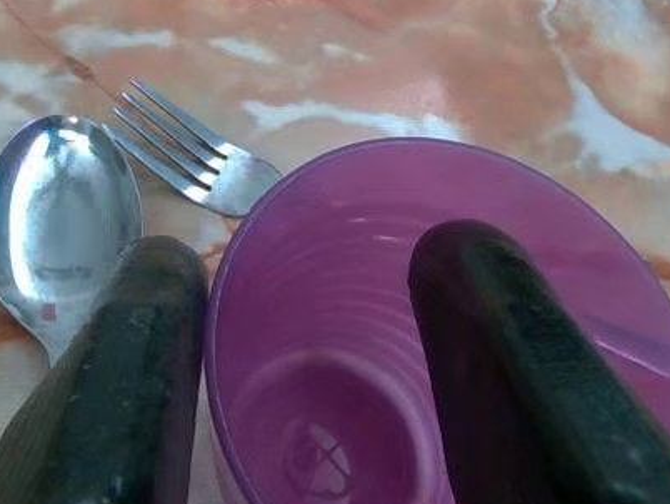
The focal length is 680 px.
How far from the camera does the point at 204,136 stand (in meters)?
0.203

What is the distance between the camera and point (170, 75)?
0.213 m

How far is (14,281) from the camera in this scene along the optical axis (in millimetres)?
157

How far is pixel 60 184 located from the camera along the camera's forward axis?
0.164m

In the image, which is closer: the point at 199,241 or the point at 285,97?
the point at 199,241

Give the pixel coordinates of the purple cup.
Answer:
(389,352)

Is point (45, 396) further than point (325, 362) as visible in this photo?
No

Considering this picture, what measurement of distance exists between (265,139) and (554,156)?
0.334ft

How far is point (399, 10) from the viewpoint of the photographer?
0.839 ft

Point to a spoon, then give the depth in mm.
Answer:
(57, 227), 162 mm

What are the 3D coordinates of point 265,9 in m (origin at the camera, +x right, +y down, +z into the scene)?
(-0.025, -0.089, 0.239)

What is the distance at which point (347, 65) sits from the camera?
0.235 meters

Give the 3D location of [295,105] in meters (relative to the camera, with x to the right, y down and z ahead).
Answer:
(-0.013, -0.049, 0.220)

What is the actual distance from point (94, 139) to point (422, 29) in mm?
138

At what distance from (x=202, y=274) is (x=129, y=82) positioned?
5.18 inches

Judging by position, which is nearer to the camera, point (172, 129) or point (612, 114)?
point (172, 129)

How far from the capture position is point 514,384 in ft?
0.230

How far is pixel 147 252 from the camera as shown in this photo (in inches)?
3.83

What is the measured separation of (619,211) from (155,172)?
154 mm
